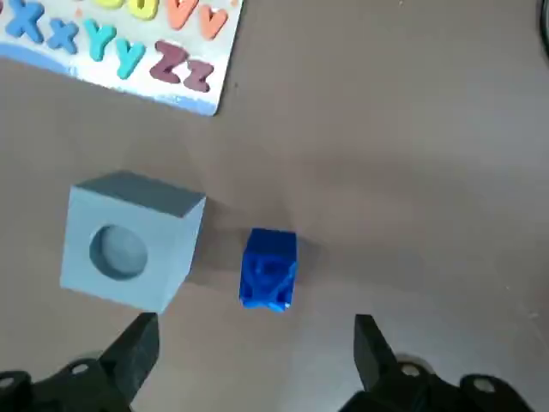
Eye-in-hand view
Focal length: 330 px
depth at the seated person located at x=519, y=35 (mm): no seated person in view
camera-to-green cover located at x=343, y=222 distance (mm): no green cover in this image
